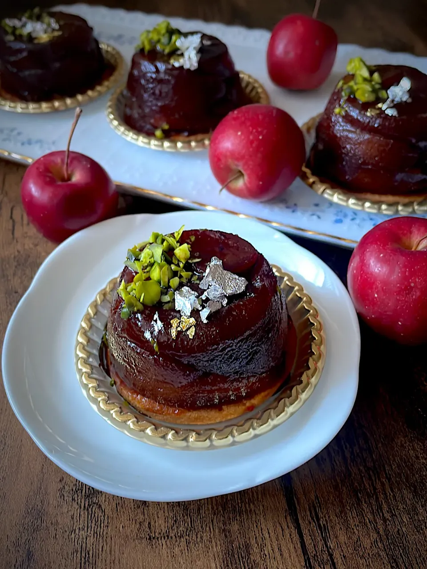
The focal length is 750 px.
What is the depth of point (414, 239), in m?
0.295
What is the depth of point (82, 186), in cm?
33.1
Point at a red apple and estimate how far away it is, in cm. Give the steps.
Pixel: (66, 192)
Opposite edges: (24, 208), (110, 178)
Apparent size = sqrt((110 - 24)^2 + (208 - 178)^2) = 91 px
True size: about 4.0 cm
Distance = focal length * true size / apparent size = 750 * 4.0 / 91 = 33.0 cm
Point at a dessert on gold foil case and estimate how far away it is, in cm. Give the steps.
Pixel: (200, 340)
Opposite edges: (79, 333), (323, 347)
Apparent size = sqrt((323 - 79)^2 + (347 - 333)^2) = 244 px
True size: about 8.6 cm
Distance = focal length * true size / apparent size = 750 * 8.6 / 244 = 26.4 cm
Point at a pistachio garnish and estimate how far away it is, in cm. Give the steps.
Pixel: (156, 272)
Opposite edges: (122, 316), (183, 226)
Apparent size = sqrt((183 - 122)^2 + (316 - 226)^2) = 109 px
True size: about 3.8 cm
Distance = focal length * true size / apparent size = 750 * 3.8 / 109 = 26.1 cm
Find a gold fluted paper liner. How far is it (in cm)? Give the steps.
Pixel: (215, 431)
Opposite edges: (83, 392), (323, 366)
Apparent size = sqrt((323 - 83)^2 + (392 - 366)^2) = 241 px
True size: about 8.6 cm
Distance = focal length * true size / apparent size = 750 * 8.6 / 241 = 26.8 cm
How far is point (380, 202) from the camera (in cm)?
34.8
